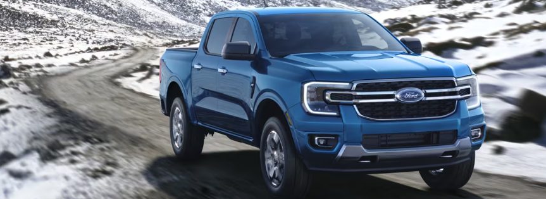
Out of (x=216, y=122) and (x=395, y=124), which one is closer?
(x=395, y=124)

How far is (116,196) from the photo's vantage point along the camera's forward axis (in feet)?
20.4

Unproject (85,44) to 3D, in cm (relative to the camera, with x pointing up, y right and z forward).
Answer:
(582, -1992, 7742)

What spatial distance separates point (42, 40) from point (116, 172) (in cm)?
7536

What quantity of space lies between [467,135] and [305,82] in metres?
1.32

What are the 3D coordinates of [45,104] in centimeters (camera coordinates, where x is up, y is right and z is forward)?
(-11, -447, 1427)

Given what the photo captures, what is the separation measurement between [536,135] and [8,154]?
6276 millimetres

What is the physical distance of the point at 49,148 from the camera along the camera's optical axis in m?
8.85

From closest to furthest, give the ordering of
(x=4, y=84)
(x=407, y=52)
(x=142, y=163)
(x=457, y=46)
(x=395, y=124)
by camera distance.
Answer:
(x=395, y=124), (x=407, y=52), (x=142, y=163), (x=457, y=46), (x=4, y=84)

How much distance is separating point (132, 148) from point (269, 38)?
3.31m

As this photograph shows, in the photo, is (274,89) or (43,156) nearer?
(274,89)

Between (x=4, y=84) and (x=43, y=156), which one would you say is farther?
(x=4, y=84)

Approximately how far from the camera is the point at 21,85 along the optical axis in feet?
62.2

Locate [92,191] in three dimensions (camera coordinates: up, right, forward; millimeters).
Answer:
(-814, -1595, 6431)

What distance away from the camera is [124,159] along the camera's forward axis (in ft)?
27.1

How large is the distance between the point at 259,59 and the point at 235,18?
1.23 metres

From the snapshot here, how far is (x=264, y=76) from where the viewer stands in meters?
5.99

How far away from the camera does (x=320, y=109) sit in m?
5.27

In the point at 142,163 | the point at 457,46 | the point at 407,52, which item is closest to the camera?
the point at 407,52

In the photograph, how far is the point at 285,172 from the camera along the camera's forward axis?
218 inches

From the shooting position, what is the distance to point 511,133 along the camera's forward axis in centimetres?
905

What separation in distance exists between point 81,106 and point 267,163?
29.6 feet

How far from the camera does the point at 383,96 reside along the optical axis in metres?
5.22
